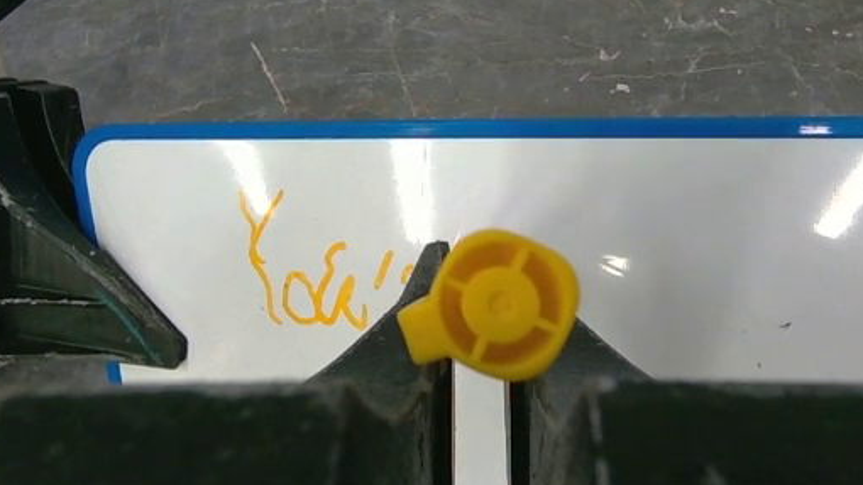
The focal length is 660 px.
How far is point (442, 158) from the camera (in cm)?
21.7
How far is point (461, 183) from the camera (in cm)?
21.7
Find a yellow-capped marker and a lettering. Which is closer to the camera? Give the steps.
Yellow-capped marker: pixel (496, 313), depth: about 7.9 cm
Lettering: pixel (300, 296), depth: about 24.3 cm
Depths: 7.9 < 24.3
Answer: yellow-capped marker
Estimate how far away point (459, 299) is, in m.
0.08
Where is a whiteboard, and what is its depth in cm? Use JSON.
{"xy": [740, 249], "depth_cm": 19.7}
